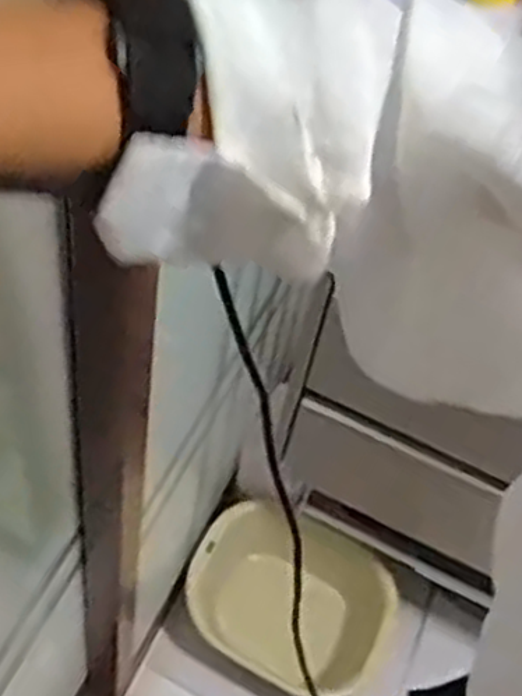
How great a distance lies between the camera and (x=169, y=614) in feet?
4.834

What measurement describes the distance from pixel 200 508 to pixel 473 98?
122.8 cm

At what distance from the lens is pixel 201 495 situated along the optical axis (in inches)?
57.79

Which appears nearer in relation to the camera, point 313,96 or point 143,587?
point 313,96

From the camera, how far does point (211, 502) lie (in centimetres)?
147.1

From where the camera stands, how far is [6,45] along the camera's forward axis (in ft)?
0.818

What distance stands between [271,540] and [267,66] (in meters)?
1.236

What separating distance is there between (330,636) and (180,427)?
0.390 m

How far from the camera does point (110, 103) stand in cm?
25.6

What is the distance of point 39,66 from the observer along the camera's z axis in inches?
9.92

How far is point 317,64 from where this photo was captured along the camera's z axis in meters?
0.268

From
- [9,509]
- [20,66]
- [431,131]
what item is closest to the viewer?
[20,66]

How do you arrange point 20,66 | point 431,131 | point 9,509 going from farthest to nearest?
point 9,509 → point 431,131 → point 20,66

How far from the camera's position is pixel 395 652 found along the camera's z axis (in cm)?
136.8

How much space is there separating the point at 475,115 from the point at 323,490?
1.073m

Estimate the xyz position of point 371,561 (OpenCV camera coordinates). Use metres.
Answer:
(0.155, 0.300, 1.446)

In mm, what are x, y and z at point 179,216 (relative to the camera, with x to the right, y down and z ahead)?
(-25, -40, 287)

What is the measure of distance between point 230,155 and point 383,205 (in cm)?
6.0

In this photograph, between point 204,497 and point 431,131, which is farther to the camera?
point 204,497

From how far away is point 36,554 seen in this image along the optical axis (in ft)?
4.580

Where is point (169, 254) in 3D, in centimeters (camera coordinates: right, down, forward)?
(-2.9, -2.9, 29.9)

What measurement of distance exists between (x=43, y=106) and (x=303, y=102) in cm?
7.3

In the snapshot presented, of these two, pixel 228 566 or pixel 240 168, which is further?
pixel 228 566
